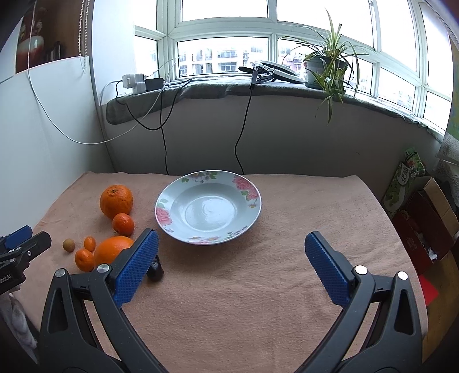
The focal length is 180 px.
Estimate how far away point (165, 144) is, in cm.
50.9
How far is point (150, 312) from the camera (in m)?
0.16
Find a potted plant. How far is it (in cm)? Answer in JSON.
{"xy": [327, 65], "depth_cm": 33.3}
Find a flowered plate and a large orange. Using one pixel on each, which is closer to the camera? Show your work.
Flowered plate: pixel (206, 207), depth ≈ 31.3 cm
Large orange: pixel (115, 201), depth ≈ 27.1 cm
Comparison: 27.1 < 31.3
Answer: large orange
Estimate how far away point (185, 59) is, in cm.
100.3
